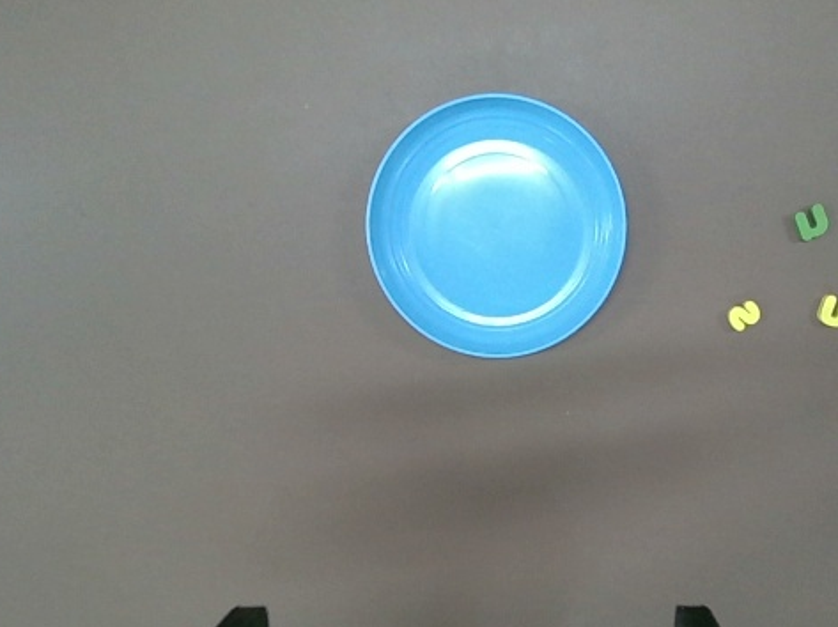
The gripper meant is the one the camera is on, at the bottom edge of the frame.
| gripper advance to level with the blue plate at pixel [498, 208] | 15.2 inches |
